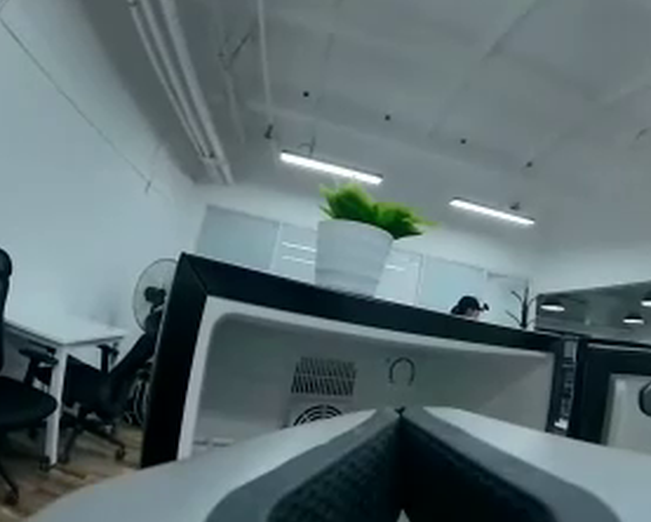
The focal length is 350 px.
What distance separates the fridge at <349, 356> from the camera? 482 millimetres
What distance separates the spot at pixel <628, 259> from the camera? 3510 millimetres
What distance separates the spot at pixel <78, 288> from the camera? 2616 millimetres
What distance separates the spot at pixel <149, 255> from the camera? 3852 millimetres
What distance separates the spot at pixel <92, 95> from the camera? 2279 millimetres
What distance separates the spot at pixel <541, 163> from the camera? 4067 millimetres
